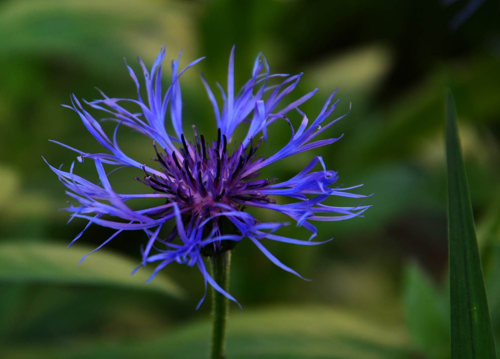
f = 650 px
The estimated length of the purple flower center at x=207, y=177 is 2.2 centimeters.
